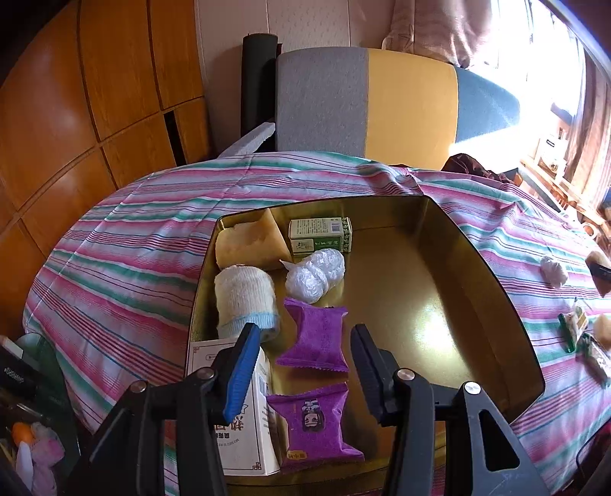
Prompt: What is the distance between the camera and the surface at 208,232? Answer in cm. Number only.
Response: 32.7

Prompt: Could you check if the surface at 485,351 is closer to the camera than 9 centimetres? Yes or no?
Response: No.

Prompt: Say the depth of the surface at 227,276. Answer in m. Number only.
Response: 0.208

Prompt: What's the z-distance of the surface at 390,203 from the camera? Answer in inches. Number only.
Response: 11.0

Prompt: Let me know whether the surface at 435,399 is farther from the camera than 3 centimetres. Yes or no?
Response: Yes.

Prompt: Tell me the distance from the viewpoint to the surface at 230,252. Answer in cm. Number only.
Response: 23.4

